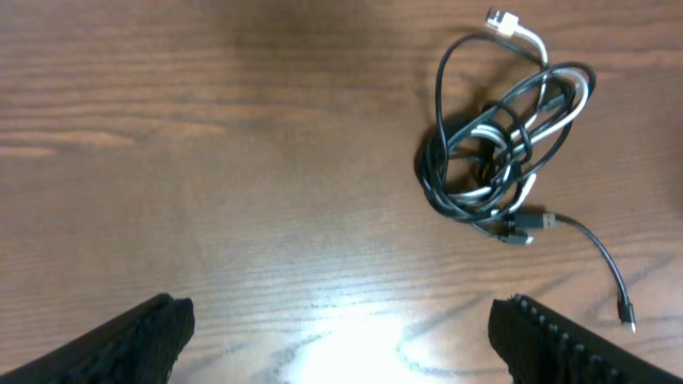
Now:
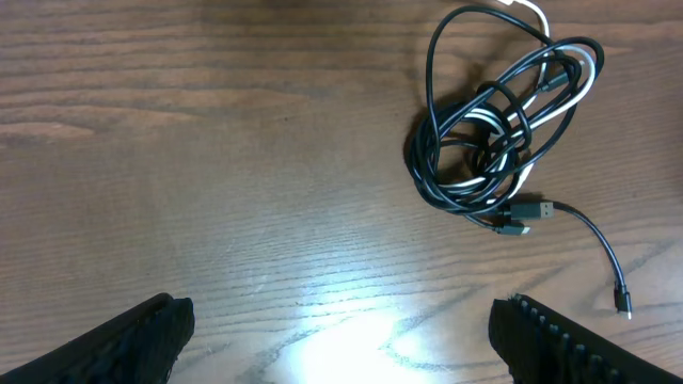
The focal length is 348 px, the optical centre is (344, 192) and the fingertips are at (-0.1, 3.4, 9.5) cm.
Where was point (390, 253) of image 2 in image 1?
[400, 259]
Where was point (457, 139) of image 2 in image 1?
[464, 153]
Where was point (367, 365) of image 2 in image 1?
[377, 368]
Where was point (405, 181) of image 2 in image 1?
[416, 191]
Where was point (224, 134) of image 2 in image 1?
[251, 145]
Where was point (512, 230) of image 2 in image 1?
[517, 239]
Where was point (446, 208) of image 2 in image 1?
[454, 216]
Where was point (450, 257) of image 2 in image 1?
[458, 265]
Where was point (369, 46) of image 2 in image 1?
[383, 68]
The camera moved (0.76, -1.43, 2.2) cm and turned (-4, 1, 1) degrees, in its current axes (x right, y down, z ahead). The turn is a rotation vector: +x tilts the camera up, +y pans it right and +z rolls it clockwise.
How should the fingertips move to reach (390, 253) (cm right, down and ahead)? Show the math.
Same point in image 1: (400, 259)
Lens distortion: small
With the camera's turn undone = (400, 259) rotated by (4, -1, -1) degrees = (394, 233)
Shift in y = 233 − 253 = -20 px
Pixels from centre = 233 − 192 = 41 px
Depth = (focal length × move down − pixels from centre × move ahead) / shift = (348 × (-1.43) − 41 × 2.2) / (-20) = (-497.64 − 90.2) / (-20) = -587.84 / (-20) = 29.4 cm
Right of the camera = (x − centre x) × depth / focal length = (390 − 344) × 29.4 / 348 = 3.9 cm
Down from the camera = (y − centre y) × depth / focal length = (253 − 192) × 29.4 / 348 = 5.2 cm
From the fingertips = (right, down, depth) − fingertips = (3.9, 5.2, 29.4) − (-0.1, 3.4, 9.5) = (4.0, 1.8, 19.9) cm
Between the fingers? no
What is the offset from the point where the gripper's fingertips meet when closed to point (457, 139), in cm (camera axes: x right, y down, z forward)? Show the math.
Same point in image 1: (464, 153)
Lens distortion: small
With the camera's turn undone = (464, 153) rotated by (4, -1, -1) degrees = (458, 126)
Shift in y = 126 − 139 = -13 px
Pixels from centre = 126 − 192 = -66 px
Depth = (focal length × move down − pixels from centre × move ahead) / shift = (348 × (-1.43) − (-66) × 2.2) / (-13) = (-497.64 − (-145.2)) / (-13) = -352.44 / (-13) = 27.1 cm
Right of the camera = (x − centre x) × depth / focal length = (457 − 344) × 27.1 / 348 = 8.8 cm
Down from the camera = (y − centre y) × depth / focal length = (139 − 192) × 27.1 / 348 = -4.1 cm
From the fingertips = (right, down, depth) − fingertips = (8.8, -4.1, 27.1) − (-0.1, 3.4, 9.5) = (8.9, -7.5, 17.6) cm
Between the fingers? no
